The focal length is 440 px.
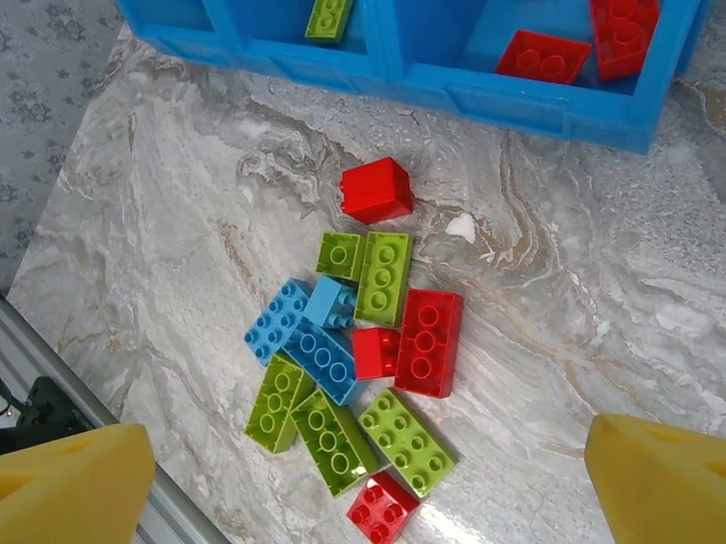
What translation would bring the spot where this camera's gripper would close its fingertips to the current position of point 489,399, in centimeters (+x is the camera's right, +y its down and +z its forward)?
(7.5, 4.2, 17.7)

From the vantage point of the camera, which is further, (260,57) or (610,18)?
(260,57)

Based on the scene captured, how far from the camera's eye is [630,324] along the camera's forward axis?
0.243 metres

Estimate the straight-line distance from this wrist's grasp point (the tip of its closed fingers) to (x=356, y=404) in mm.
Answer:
225

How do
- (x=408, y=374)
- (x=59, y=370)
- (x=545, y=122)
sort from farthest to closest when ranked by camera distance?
(x=59, y=370), (x=408, y=374), (x=545, y=122)

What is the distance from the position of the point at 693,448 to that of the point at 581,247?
0.680 feet

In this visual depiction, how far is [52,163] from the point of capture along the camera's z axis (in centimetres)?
60.5

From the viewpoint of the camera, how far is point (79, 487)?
0.072 metres

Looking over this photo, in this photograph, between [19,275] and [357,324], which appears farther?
[19,275]

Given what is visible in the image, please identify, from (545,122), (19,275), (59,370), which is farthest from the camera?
(19,275)

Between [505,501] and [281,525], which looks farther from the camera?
[281,525]

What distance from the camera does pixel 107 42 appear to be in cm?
60.4

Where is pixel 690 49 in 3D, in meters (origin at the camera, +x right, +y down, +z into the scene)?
(0.179, -0.123, 0.241)

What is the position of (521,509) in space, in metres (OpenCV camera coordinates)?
(0.090, 0.136, 0.252)

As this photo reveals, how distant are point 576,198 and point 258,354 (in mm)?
243

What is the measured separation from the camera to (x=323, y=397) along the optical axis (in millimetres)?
311

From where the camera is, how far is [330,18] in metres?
0.369

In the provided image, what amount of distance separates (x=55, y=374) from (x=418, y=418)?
42.1 centimetres

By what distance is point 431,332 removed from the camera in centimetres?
27.3

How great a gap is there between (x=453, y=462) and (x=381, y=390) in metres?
0.066

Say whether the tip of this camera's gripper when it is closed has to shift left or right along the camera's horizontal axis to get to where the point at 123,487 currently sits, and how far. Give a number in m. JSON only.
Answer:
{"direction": "left", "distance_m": 0.047}

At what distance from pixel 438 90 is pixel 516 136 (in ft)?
0.215

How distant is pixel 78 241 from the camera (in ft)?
1.678

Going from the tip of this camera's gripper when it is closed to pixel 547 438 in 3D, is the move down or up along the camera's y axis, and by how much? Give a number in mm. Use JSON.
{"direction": "down", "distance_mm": 60}

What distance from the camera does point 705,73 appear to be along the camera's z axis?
9.71 inches

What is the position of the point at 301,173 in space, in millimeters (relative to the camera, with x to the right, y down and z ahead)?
(-53, -83, 372)

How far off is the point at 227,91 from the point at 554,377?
387 millimetres
